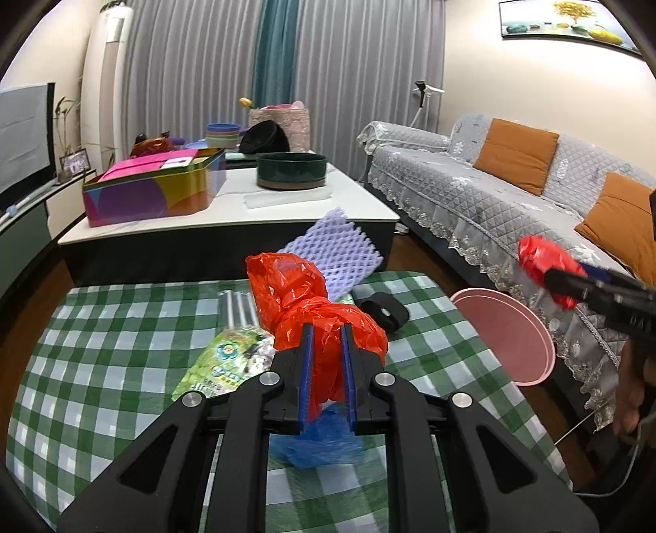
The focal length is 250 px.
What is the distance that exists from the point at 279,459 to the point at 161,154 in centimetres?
51.2

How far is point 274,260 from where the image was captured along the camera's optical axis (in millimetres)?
190

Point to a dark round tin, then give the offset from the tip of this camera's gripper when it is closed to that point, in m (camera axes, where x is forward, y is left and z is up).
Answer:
[291,170], offset (0.289, 0.065, 0.205)

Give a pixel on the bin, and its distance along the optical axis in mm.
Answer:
[508,336], 443 mm

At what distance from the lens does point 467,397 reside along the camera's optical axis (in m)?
0.065

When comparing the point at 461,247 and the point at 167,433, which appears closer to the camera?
the point at 167,433

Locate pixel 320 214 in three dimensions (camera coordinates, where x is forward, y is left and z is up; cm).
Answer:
(35.3, 1.1, 7.5)

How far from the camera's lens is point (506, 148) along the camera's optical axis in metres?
1.066

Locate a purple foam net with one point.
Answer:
(336, 250)

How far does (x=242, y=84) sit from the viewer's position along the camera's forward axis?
1537 millimetres

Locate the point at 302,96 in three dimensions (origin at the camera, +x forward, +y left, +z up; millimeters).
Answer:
(1735, 210, 1406)

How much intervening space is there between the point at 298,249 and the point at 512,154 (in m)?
1.431

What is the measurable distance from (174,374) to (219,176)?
0.366 m

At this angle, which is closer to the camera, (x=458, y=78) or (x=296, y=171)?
(x=296, y=171)

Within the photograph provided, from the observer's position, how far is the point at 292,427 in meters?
0.064

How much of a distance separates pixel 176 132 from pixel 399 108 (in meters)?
1.981

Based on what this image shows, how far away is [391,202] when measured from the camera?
142.0cm

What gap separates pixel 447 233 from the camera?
951 mm

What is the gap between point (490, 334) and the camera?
1.567 ft

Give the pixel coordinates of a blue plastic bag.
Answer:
[319, 438]

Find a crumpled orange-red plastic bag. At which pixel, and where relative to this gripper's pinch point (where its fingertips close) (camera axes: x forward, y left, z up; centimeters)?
(303, 299), offset (3.9, 1.7, 1.3)

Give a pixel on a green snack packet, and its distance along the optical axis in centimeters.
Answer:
(229, 360), 23.5 centimeters
